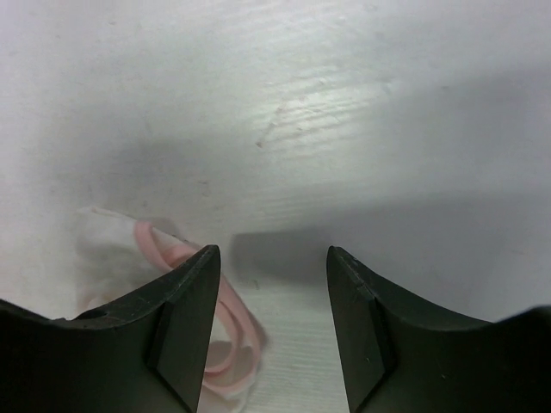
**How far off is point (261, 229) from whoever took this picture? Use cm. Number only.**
15.7

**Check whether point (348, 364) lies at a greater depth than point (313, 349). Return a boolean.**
false

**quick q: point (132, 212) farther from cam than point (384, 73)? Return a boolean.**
true

